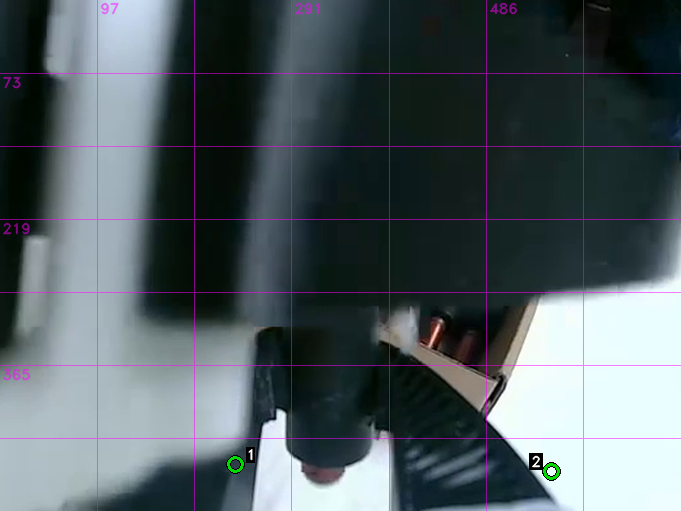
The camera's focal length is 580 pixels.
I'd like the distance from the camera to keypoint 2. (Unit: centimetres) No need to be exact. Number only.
25
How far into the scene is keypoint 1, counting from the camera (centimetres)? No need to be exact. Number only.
9
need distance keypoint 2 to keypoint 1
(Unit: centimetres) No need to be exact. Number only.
20
